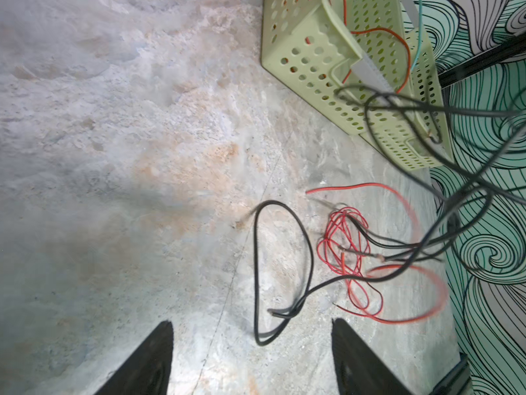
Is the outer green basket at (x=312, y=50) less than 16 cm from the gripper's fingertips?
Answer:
no
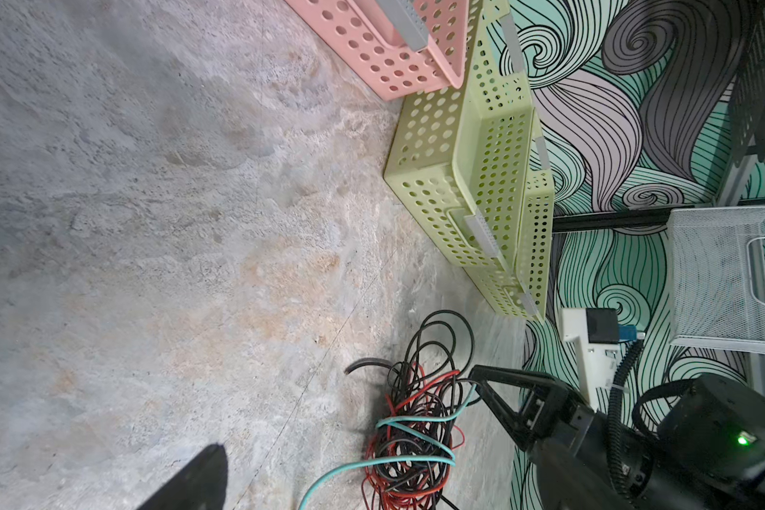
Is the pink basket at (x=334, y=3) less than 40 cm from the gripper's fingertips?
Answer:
yes
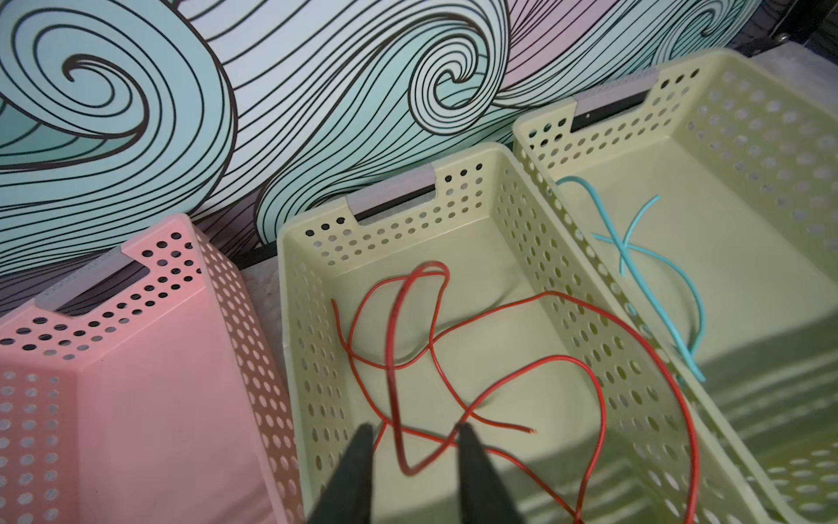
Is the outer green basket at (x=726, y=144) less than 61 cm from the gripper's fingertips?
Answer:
yes
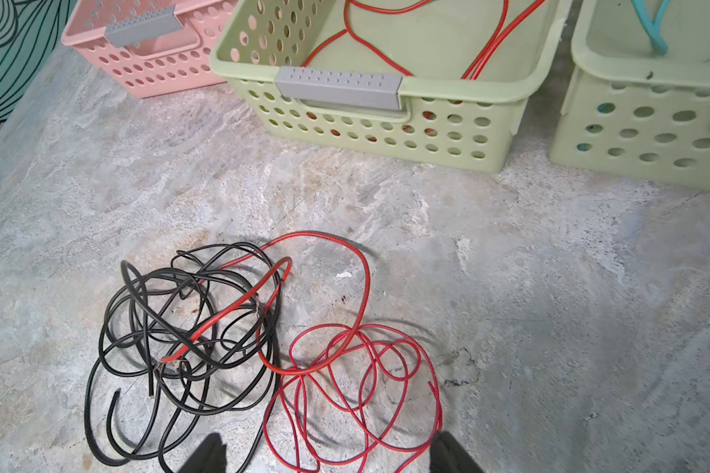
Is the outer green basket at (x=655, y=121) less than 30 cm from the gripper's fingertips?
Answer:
yes
